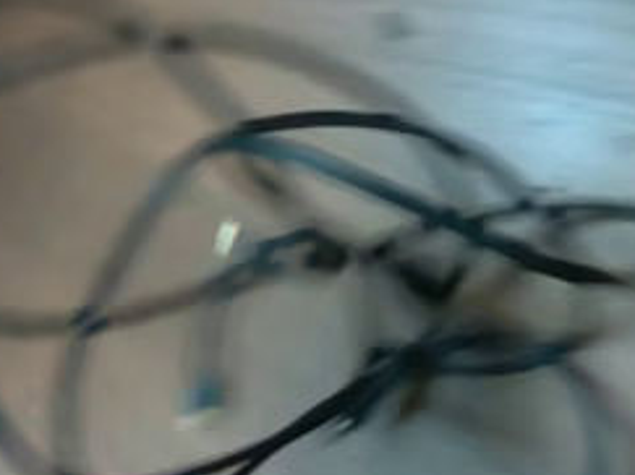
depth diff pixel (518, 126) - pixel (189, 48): -8.2 inches
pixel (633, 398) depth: 12.5 inches
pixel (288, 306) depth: 18.8 inches
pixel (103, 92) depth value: 26.0 inches
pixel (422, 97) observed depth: 16.9 inches
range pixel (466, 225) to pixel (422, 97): 3.0 inches
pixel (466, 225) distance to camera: 15.5 inches
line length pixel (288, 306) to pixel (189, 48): 8.2 inches
